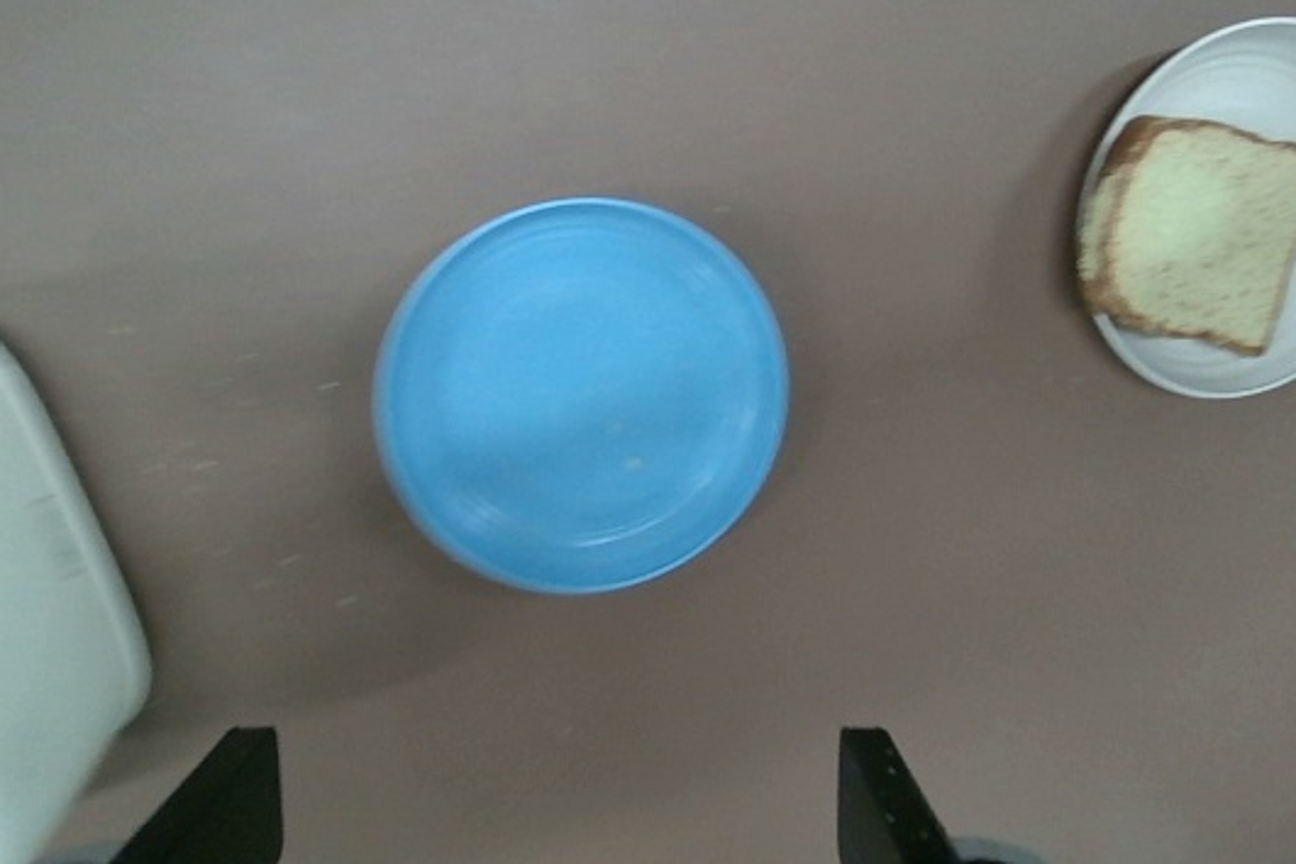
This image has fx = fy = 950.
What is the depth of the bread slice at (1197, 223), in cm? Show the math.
Actual size ~ 11.2 cm
Opposite edges: (1171, 336), (1222, 122)
Size in the image = sqrt((1222 - 1171)**2 + (336 - 122)**2) = 220 px
Depth = focal length * actual size / size in the image = 950 * 11.2 / 220 = 48.4 cm
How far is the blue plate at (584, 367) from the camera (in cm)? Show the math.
Actual size ~ 20.2 cm
Opposite edges: (397, 487), (766, 302)
Size in the image = sqrt((766 - 397)**2 + (487 - 302)**2) = 413 px
Depth = focal length * actual size / size in the image = 950 * 20.2 / 413 = 46.5 cm
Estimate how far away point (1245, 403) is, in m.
0.554
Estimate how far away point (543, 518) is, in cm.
49.2
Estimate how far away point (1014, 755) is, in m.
0.588
